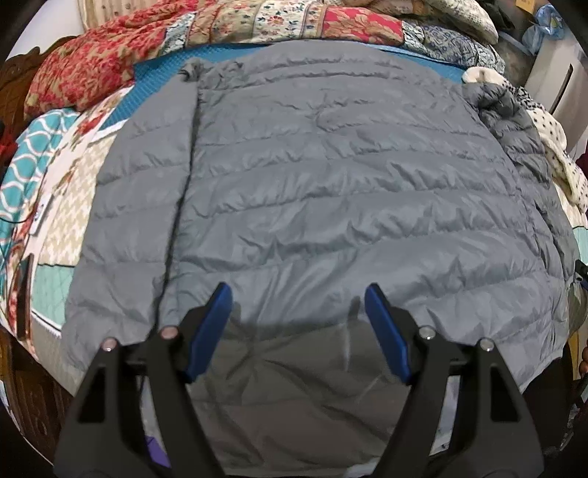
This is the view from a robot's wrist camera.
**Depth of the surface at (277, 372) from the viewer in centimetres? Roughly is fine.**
13

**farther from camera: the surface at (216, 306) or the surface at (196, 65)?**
surface at (196, 65)

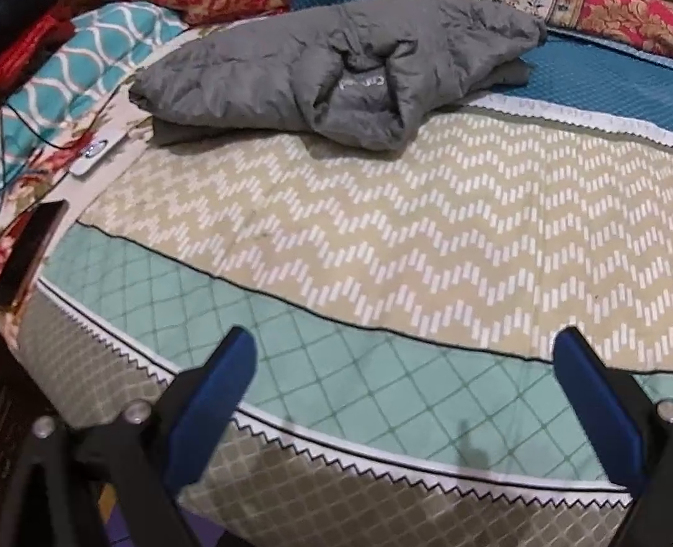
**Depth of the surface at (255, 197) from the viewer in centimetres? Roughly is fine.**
33

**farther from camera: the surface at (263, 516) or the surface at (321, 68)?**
surface at (321, 68)

